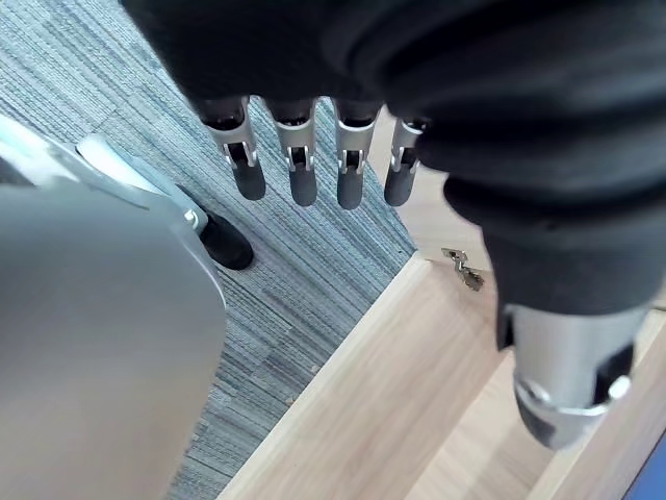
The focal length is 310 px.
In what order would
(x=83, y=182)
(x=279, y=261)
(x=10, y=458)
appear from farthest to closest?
(x=279, y=261), (x=83, y=182), (x=10, y=458)

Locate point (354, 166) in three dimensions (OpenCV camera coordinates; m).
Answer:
(0.006, -0.046, 0.157)

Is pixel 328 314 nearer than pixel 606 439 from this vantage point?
No

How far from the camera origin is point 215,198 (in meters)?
0.562

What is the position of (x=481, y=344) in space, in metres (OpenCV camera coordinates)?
(0.327, 0.204, 0.748)

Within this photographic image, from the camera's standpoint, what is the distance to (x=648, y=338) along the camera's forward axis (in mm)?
326

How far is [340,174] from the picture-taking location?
164 millimetres

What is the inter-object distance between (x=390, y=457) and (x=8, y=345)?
76.2cm

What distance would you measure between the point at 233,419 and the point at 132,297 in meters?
0.608

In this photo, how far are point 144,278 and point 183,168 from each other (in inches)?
19.01

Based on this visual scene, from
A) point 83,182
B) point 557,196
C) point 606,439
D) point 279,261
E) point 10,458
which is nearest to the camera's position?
point 557,196

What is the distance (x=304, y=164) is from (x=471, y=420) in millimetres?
787

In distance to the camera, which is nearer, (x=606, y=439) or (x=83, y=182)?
(x=83, y=182)

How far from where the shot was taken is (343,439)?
64.9cm

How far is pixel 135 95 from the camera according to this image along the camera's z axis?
49.8 centimetres

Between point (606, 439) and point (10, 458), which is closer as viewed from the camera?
point (10, 458)

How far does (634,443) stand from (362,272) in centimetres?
47.7

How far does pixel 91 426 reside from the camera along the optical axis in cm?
9.4

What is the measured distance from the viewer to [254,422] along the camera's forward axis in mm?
642

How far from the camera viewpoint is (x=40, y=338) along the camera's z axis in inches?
3.64

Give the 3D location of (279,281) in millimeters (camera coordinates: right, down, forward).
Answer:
(-127, 47, 624)

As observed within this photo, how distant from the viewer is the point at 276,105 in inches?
4.25

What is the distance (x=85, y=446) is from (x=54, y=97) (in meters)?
0.587
